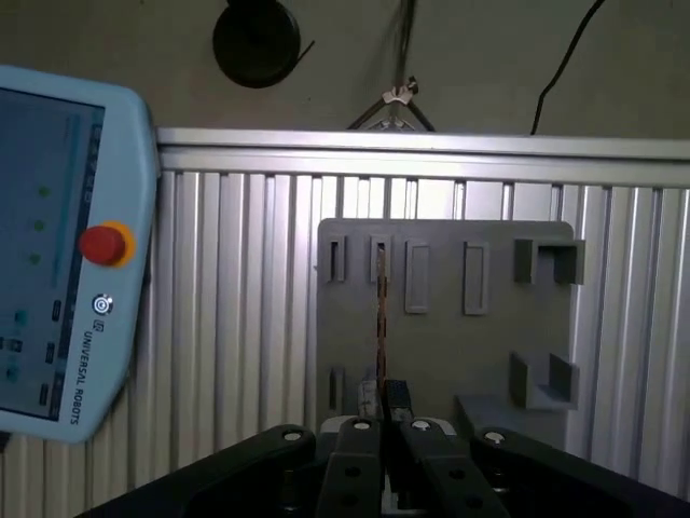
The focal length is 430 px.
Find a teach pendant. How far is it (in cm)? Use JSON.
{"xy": [54, 248], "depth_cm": 34.3}
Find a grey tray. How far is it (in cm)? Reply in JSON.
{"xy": [442, 357], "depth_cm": 35.3}
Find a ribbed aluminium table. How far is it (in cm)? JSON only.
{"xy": [238, 325], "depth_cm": 36.8}
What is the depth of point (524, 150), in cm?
34.8
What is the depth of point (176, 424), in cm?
37.7
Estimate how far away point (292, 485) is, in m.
0.107
